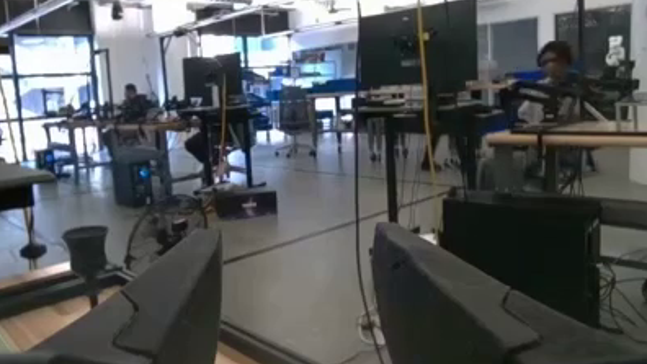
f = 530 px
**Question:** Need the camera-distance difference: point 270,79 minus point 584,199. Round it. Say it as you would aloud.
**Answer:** two hundred seventy-five centimetres

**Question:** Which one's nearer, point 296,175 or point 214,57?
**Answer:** point 214,57

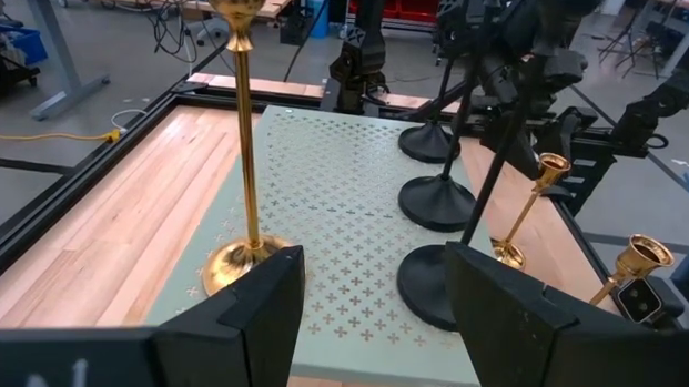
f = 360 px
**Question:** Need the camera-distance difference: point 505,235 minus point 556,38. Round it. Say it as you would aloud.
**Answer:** thirty-eight centimetres

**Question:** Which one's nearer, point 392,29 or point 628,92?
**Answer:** point 628,92

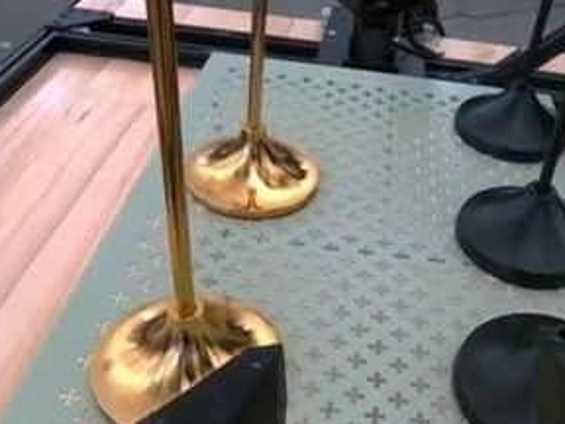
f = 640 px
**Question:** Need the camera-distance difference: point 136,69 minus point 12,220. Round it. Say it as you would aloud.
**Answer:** twenty-two centimetres

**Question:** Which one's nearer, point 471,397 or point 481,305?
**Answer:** point 471,397

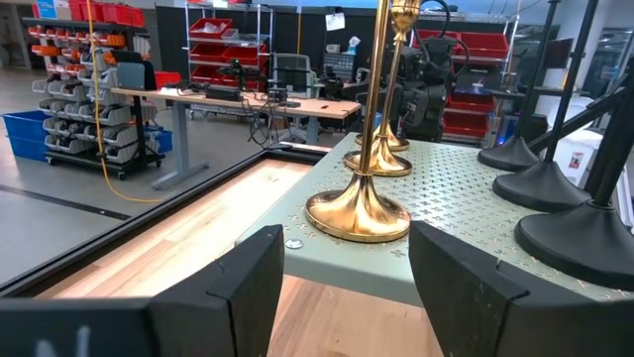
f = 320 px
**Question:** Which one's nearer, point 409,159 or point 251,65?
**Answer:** point 409,159

